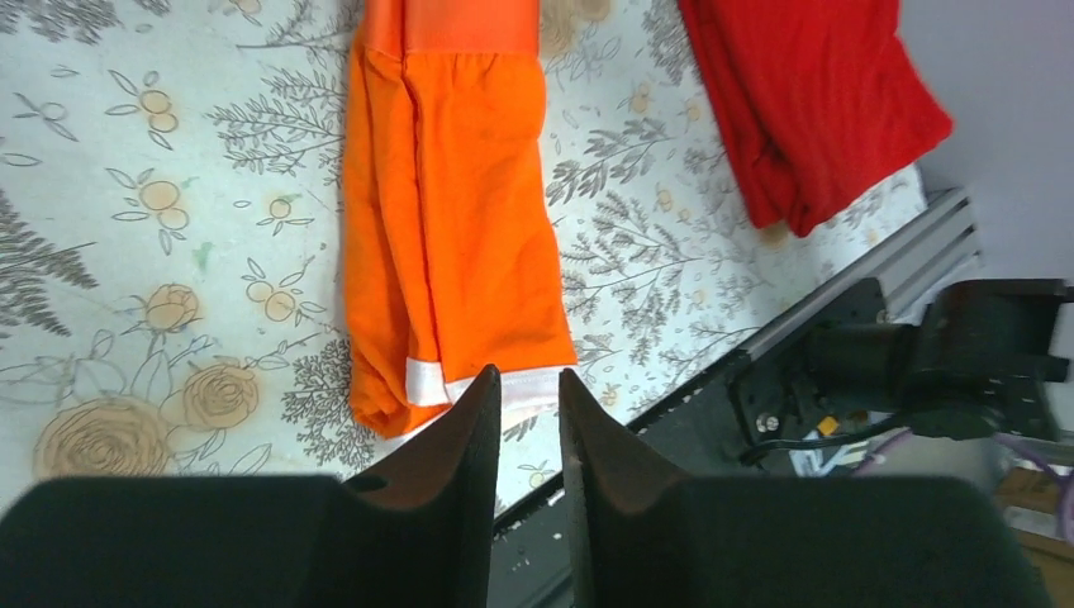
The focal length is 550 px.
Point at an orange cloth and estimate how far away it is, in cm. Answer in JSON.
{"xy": [452, 291], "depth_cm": 24.3}
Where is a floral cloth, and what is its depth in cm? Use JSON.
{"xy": [176, 357], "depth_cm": 21.2}
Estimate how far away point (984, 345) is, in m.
0.293
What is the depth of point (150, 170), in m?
0.210
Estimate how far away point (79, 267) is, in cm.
19.8
